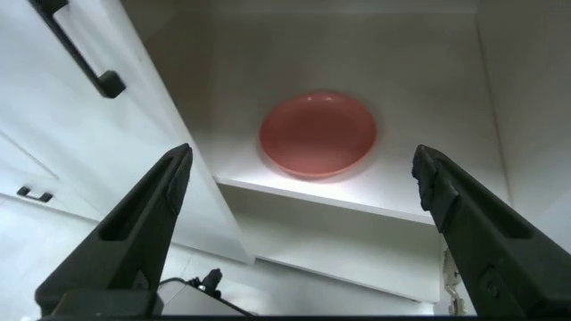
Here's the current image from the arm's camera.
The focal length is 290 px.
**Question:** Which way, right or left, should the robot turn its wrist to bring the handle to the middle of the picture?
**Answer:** left

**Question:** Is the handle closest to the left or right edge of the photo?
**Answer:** left

